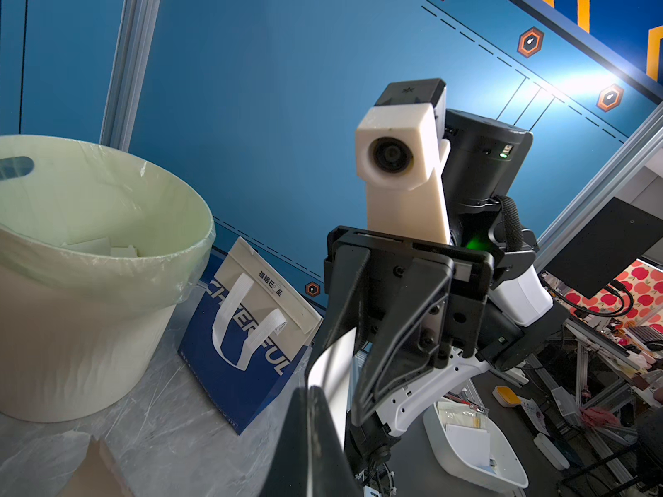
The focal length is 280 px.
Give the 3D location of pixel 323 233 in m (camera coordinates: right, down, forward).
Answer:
(-0.024, -0.037, 0.730)

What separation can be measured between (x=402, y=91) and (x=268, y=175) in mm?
584

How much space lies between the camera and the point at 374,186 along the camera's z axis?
0.530 feet

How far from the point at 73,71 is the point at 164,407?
0.612 metres

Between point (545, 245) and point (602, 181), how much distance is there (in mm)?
158

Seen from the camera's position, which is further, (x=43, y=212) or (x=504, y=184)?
(x=43, y=212)

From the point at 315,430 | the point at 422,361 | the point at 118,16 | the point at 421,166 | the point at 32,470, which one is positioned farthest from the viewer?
the point at 118,16

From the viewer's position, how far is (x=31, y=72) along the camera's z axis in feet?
1.398

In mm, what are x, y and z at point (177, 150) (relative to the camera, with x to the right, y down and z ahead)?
(-387, -231, 665)

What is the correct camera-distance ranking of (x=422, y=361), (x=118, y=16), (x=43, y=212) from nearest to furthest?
(x=422, y=361)
(x=43, y=212)
(x=118, y=16)

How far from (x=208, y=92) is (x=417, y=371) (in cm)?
68.8

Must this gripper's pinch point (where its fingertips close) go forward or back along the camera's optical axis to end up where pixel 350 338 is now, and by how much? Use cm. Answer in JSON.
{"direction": "forward", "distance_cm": 6.5}

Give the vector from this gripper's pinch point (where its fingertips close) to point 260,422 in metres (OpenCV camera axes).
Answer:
(-0.131, 0.263, 0.434)

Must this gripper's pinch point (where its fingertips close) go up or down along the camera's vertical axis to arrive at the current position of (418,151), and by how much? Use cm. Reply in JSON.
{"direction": "up", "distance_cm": 9.1}

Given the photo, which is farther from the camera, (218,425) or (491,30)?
(491,30)

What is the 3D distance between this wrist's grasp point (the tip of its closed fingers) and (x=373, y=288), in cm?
9.9

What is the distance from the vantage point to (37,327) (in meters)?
0.273

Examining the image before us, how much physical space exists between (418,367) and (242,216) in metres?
0.645

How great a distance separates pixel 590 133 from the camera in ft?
2.030

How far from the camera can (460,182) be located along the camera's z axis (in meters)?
0.212

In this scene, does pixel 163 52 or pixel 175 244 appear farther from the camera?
pixel 163 52

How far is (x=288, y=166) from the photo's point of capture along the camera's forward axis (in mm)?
670

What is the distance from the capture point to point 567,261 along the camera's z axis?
735 mm

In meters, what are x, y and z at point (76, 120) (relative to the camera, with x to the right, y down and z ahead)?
(-0.544, -0.256, 0.547)

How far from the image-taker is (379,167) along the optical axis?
0.481 feet

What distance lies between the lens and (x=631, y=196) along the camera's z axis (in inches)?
27.83

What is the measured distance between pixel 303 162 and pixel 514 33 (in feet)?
1.553
